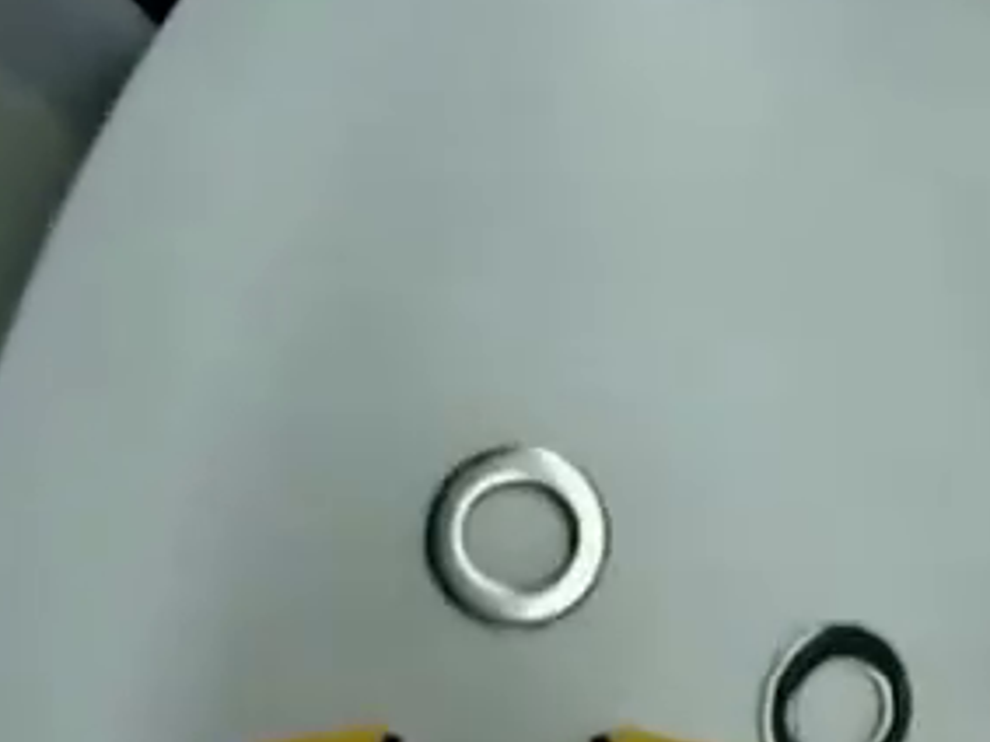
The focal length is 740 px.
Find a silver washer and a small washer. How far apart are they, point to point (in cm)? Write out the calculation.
Silver washer: pixel (508, 467), depth ≈ 14.8 cm
Small washer: pixel (844, 642), depth ≈ 13.2 cm
Gap in the image plane ≈ 7.7 cm
Depth gap = 14.8 − 13.2 = 1.6 cm
Distance = √(gap in the image plane² + depth gap²) = √(7.7² + 1.6²) = 7.9 cm
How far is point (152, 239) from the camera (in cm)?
17.5
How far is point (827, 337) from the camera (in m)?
0.158
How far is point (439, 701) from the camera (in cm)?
13.2
